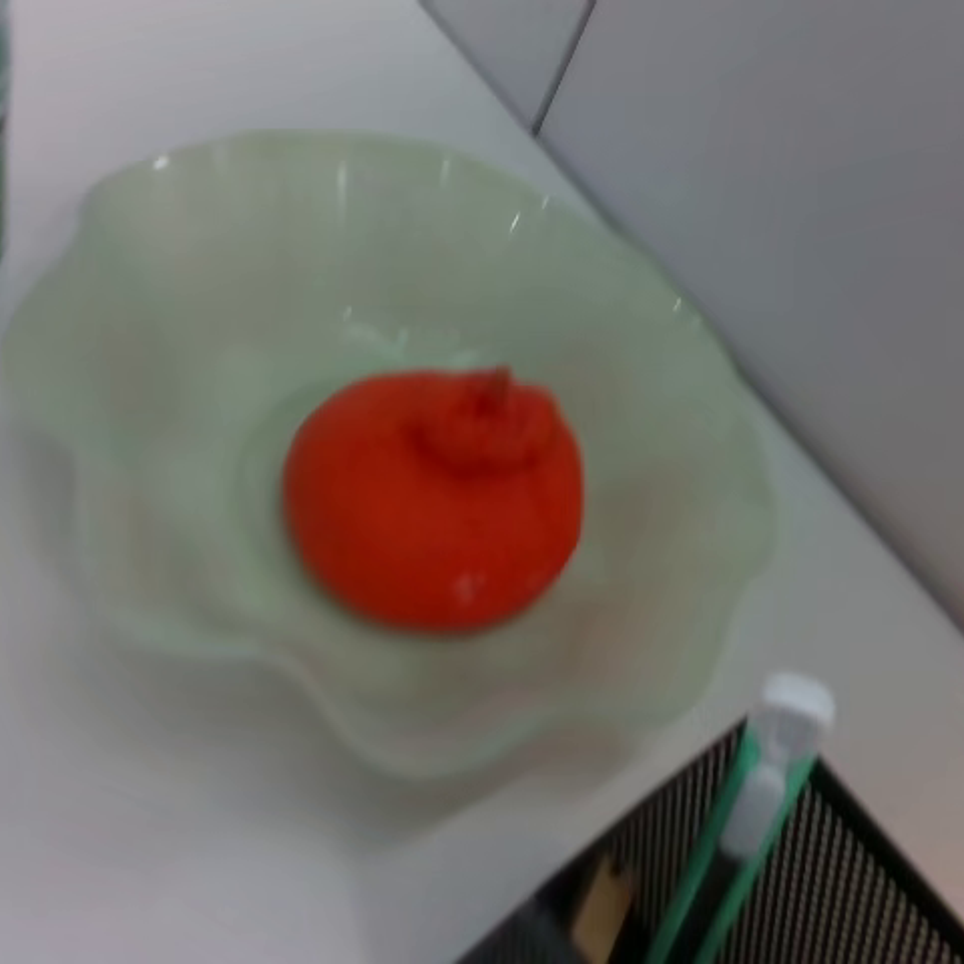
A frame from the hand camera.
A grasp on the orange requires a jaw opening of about 8.6 cm.
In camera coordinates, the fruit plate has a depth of 36.0 cm.
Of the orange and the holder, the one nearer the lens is the holder.
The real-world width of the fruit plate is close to 22.1 cm.
